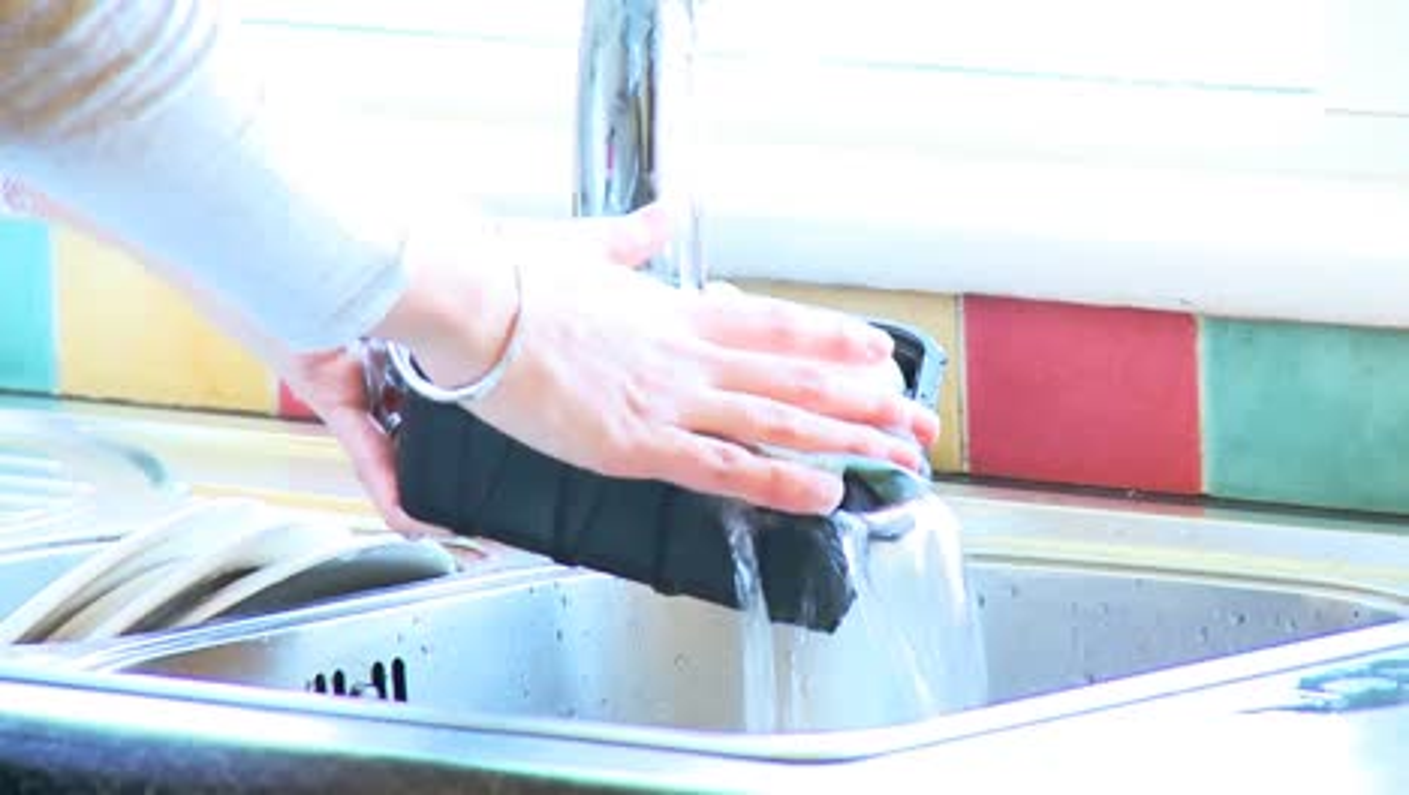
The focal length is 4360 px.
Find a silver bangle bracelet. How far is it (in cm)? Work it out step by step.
Location: (480, 383)
Endpoints: (413, 389), (522, 332)
Span in pixels = sqrt((522 - 413)**2 + (389 - 332)**2) = 123 px
Physical span ~ 4.5 cm
Depth = focal length * physical span / span in pixels = 4360 * 4.5 / 123 = 159.5 cm
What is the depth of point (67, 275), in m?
2.205
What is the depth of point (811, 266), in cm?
200.7
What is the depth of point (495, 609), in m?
1.763
